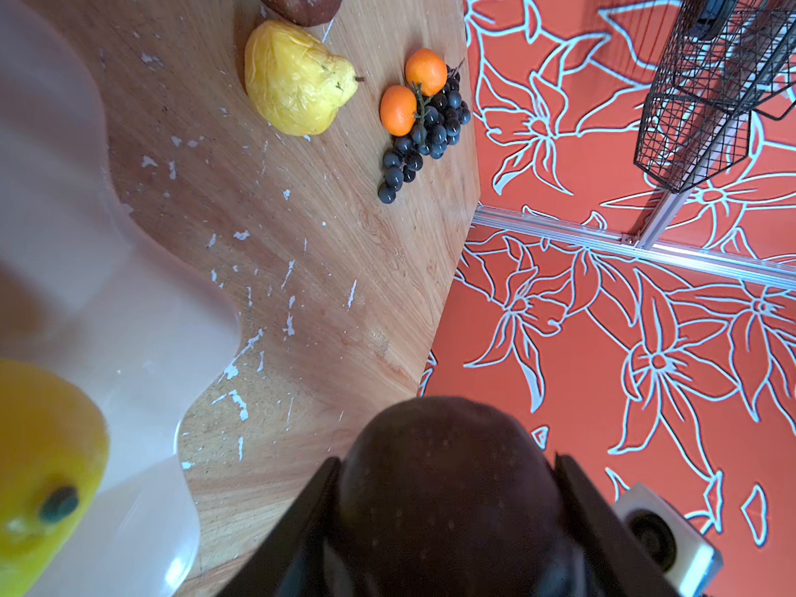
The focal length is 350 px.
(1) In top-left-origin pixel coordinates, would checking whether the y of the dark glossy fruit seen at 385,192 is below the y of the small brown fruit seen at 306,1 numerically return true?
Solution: no
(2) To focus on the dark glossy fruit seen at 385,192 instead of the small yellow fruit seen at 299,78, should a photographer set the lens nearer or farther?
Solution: farther
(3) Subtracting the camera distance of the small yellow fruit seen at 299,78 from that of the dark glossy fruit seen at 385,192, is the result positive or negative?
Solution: positive
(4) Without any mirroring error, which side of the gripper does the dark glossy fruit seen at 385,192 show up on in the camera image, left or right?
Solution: left
